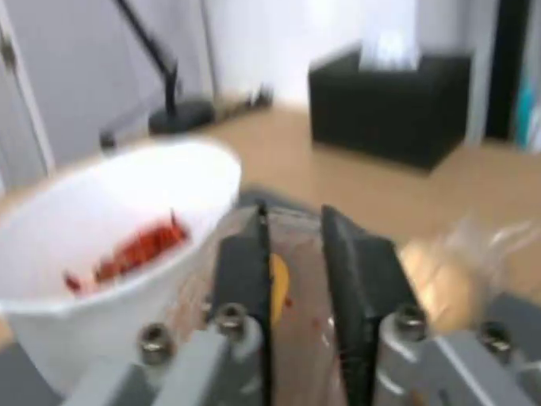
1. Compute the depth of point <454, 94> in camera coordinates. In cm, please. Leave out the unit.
54
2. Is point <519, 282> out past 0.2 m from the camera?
yes
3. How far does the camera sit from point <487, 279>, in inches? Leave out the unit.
11
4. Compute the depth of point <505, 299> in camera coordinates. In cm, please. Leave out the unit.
32
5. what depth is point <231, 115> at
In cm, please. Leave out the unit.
84
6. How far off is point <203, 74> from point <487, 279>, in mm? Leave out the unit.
860
